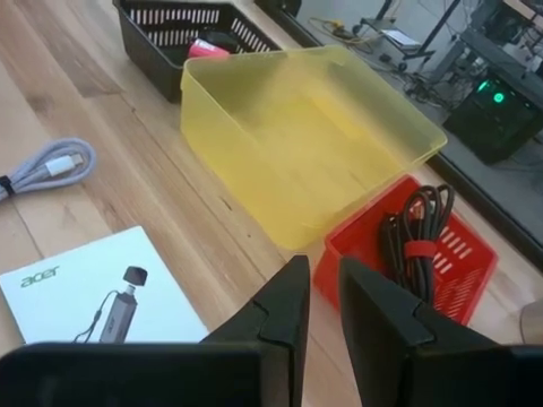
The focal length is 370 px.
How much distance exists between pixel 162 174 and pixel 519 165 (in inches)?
124.60

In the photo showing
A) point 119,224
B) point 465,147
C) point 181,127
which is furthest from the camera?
point 465,147

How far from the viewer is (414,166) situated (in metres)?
0.360

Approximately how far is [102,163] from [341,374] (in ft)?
0.809

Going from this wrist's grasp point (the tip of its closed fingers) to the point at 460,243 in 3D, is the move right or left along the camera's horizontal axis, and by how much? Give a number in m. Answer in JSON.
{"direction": "right", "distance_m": 0.164}

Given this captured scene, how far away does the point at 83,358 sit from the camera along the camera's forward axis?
3.6cm

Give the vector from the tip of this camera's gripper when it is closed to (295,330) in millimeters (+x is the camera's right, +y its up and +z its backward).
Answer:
(-12, -3, 46)

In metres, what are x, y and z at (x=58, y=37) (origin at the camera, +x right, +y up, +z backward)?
(-0.216, 0.168, -0.381)

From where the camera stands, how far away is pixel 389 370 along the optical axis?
66mm

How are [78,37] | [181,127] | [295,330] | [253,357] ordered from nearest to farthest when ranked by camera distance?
[253,357] < [295,330] < [181,127] < [78,37]

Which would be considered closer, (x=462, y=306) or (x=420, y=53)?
(x=462, y=306)

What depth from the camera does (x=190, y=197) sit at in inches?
12.35

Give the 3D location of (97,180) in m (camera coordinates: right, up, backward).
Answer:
(-0.134, 0.018, -0.291)

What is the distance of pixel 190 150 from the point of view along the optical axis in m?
0.348

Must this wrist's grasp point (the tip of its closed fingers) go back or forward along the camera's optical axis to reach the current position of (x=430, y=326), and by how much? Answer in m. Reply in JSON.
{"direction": "back", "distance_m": 0.045}

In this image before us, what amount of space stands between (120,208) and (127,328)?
0.102 metres

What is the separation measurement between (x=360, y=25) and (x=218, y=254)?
350.0 centimetres

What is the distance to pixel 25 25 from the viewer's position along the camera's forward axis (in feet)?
1.230

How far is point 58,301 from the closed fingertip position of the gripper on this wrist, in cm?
17.2

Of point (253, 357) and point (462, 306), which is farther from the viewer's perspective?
point (462, 306)

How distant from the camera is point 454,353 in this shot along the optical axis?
0.150 feet

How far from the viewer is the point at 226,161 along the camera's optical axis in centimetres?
31.8

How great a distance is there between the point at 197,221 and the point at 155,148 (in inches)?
3.30

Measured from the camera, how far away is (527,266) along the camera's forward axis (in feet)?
1.423

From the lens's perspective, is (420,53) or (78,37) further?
(420,53)

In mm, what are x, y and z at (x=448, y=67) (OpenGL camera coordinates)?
(1428, 1098, -2876)

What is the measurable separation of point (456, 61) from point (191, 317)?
3.237m
